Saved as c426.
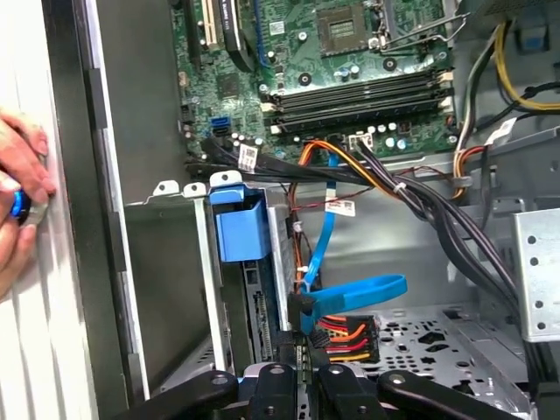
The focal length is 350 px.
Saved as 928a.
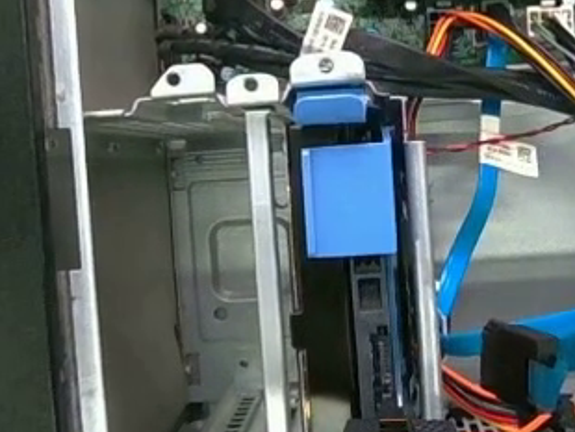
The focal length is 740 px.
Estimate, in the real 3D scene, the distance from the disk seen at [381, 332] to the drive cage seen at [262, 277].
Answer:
~3.2 centimetres.
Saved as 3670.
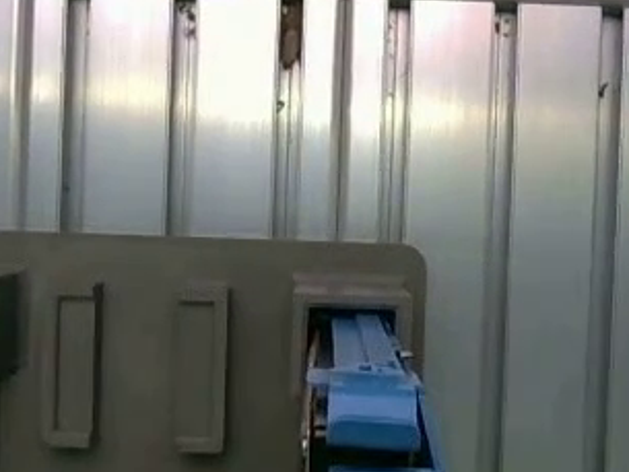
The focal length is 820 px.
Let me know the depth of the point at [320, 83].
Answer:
~30.6 centimetres.
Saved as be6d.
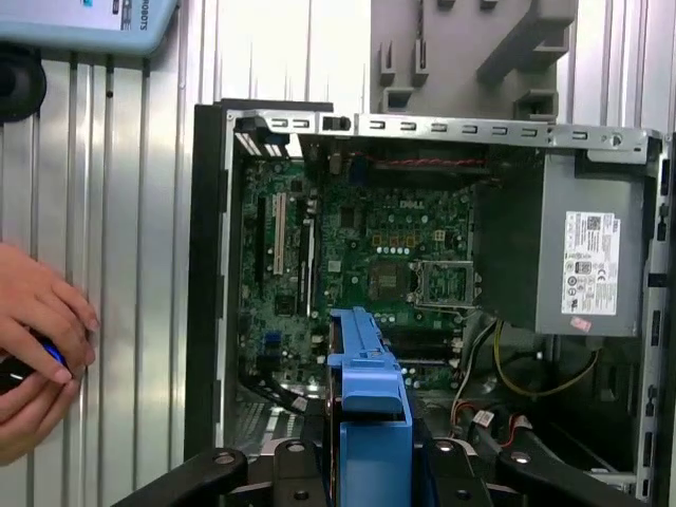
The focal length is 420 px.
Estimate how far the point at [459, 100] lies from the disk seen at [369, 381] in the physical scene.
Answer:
~41.8 centimetres.
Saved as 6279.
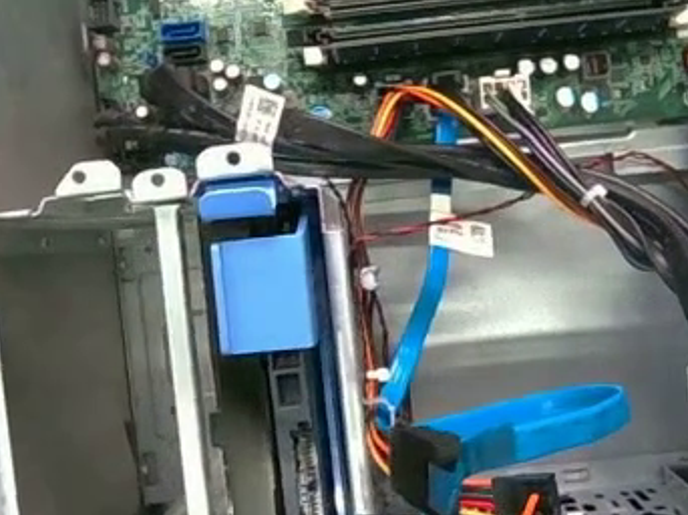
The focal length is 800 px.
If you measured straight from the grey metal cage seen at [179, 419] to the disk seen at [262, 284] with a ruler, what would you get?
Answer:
~3.8 centimetres.
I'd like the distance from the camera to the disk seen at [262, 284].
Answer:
~18.5 centimetres.
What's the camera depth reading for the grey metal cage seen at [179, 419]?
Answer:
~19.0 centimetres.
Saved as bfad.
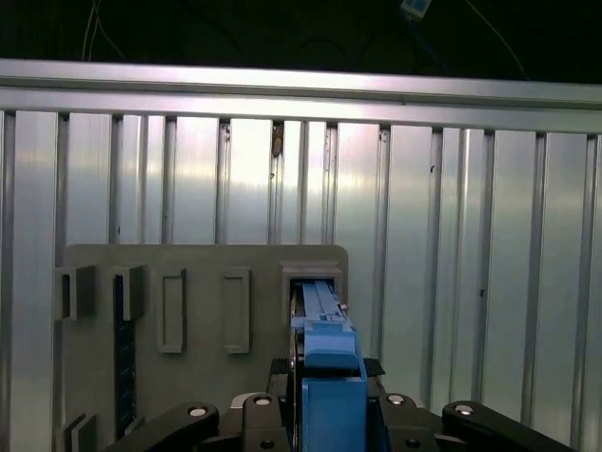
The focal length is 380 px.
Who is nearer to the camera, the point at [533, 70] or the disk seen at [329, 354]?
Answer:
The disk seen at [329, 354].
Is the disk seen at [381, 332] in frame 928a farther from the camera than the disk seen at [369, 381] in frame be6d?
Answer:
Yes.
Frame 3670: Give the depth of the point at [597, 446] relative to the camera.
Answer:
~31.3 centimetres.
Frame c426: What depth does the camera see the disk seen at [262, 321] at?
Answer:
~19.1 centimetres.
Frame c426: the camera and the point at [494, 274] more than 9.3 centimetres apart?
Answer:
Yes.
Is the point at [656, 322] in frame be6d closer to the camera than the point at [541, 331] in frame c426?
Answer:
No.
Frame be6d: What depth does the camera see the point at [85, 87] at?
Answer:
~46.6 centimetres.
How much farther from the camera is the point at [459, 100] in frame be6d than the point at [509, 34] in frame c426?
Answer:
16.8 centimetres.
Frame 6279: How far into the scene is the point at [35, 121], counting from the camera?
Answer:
~25.1 centimetres.
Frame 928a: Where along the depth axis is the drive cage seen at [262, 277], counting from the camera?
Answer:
~18.0 centimetres.
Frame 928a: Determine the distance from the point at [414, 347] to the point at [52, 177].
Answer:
~9.7 centimetres.
